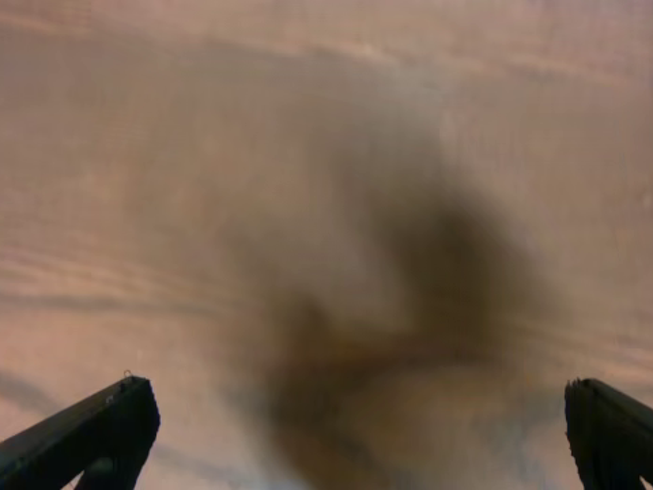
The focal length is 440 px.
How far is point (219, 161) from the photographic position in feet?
0.88

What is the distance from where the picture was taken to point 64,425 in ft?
0.24

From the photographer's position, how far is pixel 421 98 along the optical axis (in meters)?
0.27

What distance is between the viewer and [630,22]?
28.2 centimetres

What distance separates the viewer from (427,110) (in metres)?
0.27

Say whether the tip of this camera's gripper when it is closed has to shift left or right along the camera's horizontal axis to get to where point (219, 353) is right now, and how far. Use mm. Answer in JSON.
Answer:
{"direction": "left", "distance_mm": 58}

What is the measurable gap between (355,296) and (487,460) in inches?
3.80

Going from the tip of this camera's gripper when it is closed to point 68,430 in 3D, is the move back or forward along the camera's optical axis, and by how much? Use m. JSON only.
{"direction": "back", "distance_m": 0.023}

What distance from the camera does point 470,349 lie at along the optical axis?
0.688 ft

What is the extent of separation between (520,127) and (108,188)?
248 millimetres

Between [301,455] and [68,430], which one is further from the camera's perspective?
[301,455]

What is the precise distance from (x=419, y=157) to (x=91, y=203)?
7.60 inches

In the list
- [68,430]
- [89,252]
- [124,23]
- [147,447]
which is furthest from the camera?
[124,23]

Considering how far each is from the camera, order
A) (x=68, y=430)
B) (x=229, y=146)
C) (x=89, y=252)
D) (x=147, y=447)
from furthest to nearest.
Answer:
1. (x=229, y=146)
2. (x=89, y=252)
3. (x=147, y=447)
4. (x=68, y=430)

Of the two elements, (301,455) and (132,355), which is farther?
(132,355)

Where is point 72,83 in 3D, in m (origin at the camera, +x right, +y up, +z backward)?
(-0.170, 0.108, -0.306)

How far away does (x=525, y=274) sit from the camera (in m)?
0.22

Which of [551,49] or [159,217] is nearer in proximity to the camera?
[159,217]

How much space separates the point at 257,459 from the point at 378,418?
5.8 cm

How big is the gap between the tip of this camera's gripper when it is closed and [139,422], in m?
0.04

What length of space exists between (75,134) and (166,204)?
3.39 inches

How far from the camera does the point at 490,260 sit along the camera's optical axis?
0.23 meters

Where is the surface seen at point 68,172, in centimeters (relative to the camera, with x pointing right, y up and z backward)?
(-15.5, 4.4, -27.6)

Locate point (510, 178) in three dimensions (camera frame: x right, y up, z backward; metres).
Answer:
(0.105, 0.037, -0.244)

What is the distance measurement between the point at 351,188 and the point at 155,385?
0.14m

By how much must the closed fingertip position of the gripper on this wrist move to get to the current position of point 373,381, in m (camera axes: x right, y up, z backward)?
(0.017, -0.031, -0.114)

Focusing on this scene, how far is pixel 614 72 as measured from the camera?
0.27m
